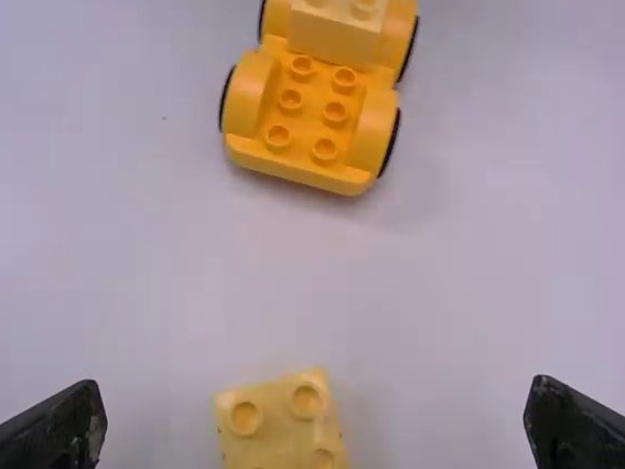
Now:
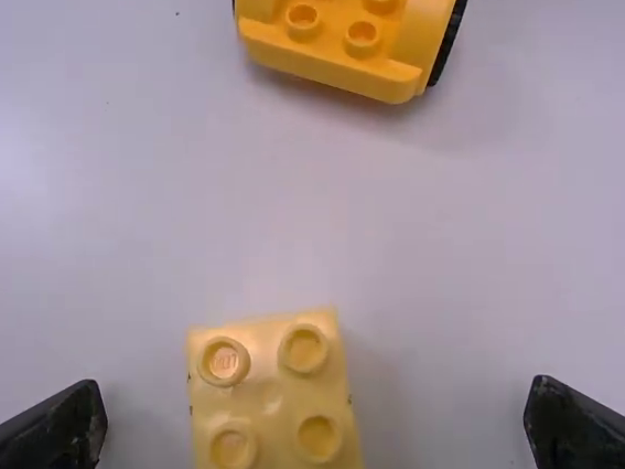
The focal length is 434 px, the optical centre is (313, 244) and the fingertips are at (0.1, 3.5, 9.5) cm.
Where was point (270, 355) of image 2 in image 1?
[280, 408]
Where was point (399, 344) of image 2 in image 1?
[371, 386]
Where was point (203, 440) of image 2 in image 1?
out of view
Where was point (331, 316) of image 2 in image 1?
[323, 374]
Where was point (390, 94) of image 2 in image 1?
[348, 189]
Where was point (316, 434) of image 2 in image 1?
[319, 462]
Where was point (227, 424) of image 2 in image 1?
[254, 464]
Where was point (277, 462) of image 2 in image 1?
out of view
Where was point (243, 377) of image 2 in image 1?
[262, 428]
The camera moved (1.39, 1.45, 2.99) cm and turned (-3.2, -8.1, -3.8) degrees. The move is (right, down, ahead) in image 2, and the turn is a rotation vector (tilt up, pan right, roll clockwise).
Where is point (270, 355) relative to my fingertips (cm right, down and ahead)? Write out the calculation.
Match in image 1: (280, 408)
Lens distortion: small
Corrected for the turn = (280, 408) rotated by (3.2, 8.1, 3.8) degrees = (332, 380)
Disparity in x = 332 − 270 = 62 px
Pixels from centre = 332 − 313 = 19 px
Depth = (focal length × move right − pixels from centre × move ahead) ÷ disparity = (434 × 1.39 − 19 × 2.99) ÷ 62 = (603.26 − 56.81) ÷ 62 = 546.45 ÷ 62 = 8.8 cm
Right of the camera = (x − centre x) × depth ÷ focal length = (270 − 313) × 8.8 ÷ 434 = -0.9 cm
Down from the camera = (y − centre y) × depth ÷ focal length = (355 − 244) × 8.8 ÷ 434 = 2.3 cm
From the fingertips = (right, down, depth) − fingertips = (-0.9, 2.3, 8.8) − (0.1, 3.5, 9.5) = (-1.0, -1.2, -0.7) cm
Is that point where the fingertips would close? maybe
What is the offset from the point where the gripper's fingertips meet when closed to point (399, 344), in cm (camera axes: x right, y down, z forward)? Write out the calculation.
Match in image 1: (371, 386)
Lens distortion: small
Corrected for the turn = (371, 386) rotated by (3.2, 8.1, 3.8) degrees = (425, 369)
Disparity in x = 425 − 399 = 26 px
Pixels from centre = 425 − 313 = 112 px
Depth = (focal length × move right − pixels from centre × move ahead) ÷ disparity = (434 × 1.39 − 112 × 2.99) ÷ 26 = (603.26 − 334.88) ÷ 26 = 268.38 ÷ 26 = 10.3 cm
Right of the camera = (x − centre x) × depth ÷ focal length = (399 − 313) × 10.3 ÷ 434 = 2.0 cm
Down from the camera = (y − centre y) × depth ÷ focal length = (344 − 244) × 10.3 ÷ 434 = 2.4 cm
From the fingertips = (right, down, depth) − fingertips = (2.0, 2.4, 10.3) − (0.1, 3.5, 9.5) = (1.9, -1.1, 0.8) cm
Is that point where the fingertips would close? maybe
